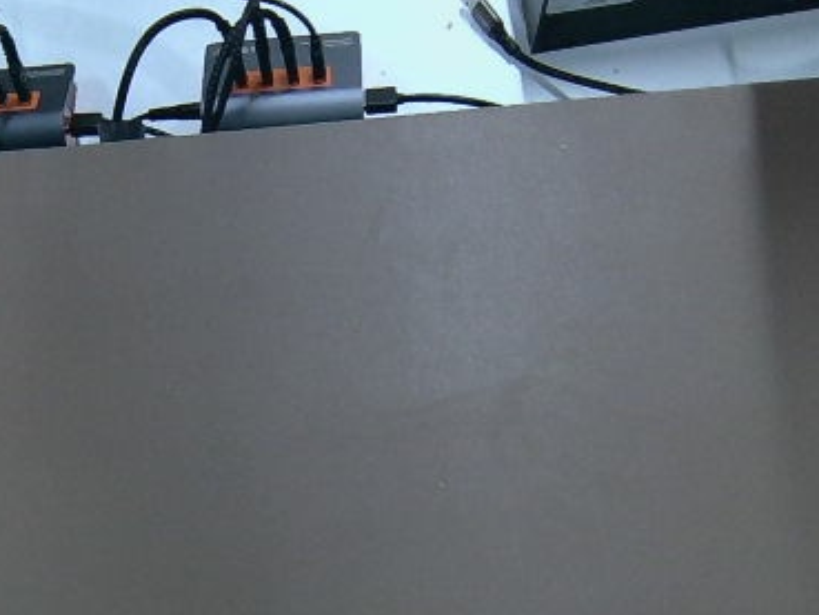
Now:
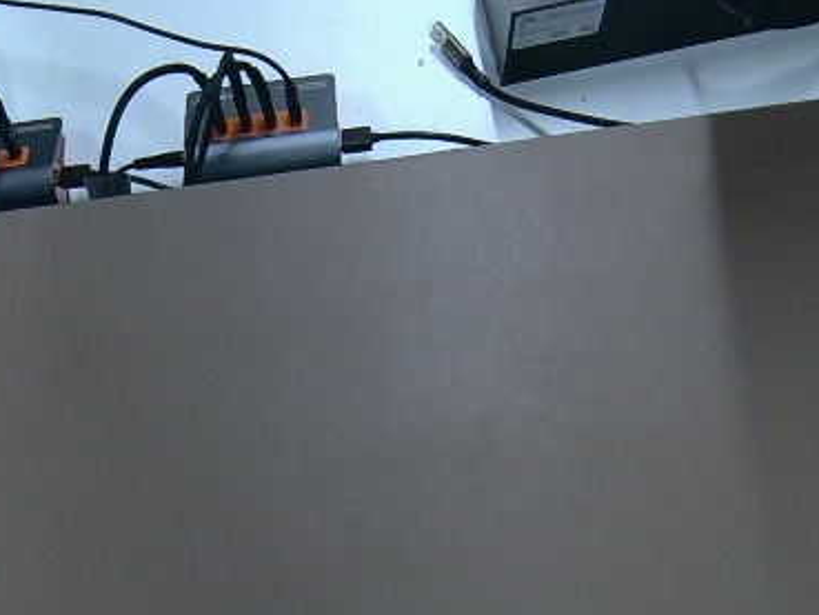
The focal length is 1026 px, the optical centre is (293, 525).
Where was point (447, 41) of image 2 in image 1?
[478, 4]
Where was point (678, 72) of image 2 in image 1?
[714, 48]
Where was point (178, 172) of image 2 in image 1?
[195, 124]
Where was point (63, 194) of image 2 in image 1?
[73, 141]
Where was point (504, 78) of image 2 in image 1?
[536, 46]
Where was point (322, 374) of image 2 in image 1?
[341, 333]
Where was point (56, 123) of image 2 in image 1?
[68, 69]
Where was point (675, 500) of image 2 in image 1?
[704, 480]
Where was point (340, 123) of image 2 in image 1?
[365, 82]
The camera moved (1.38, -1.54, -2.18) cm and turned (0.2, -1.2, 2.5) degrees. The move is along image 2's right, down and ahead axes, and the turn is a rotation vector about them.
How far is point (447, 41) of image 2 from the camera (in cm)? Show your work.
In image 1: (478, 4)
Lens distortion: small
Corrected for the turn = (478, 4) rotated by (-0.2, 1.2, -2.5) degrees = (477, -2)
Parallax in y = -2 - 41 = -43 px
Pixels from centre = -2 - 525 = -527 px
Depth = (focal length · move down - pixels from centre · move ahead) / parallax = (1026 · (-1.54) - (-527) · (-2.18)) / (-43) = (-1580.04 - 1148.86) / (-43) = -2728.9 / (-43) = 63.5 cm
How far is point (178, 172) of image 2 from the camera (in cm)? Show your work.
In image 1: (195, 124)
Lens distortion: small
Corrected for the turn = (195, 124) rotated by (-0.2, 1.2, -2.5) degrees = (200, 133)
Parallax in y = 133 - 172 = -39 px
Pixels from centre = 133 - 525 = -392 px
Depth = (focal length · move down - pixels from centre · move ahead) / parallax = (1026 · (-1.54) - (-392) · (-2.18)) / (-39) = (-1580.04 - 854.56) / (-39) = -2434.6 / (-39) = 62.4 cm
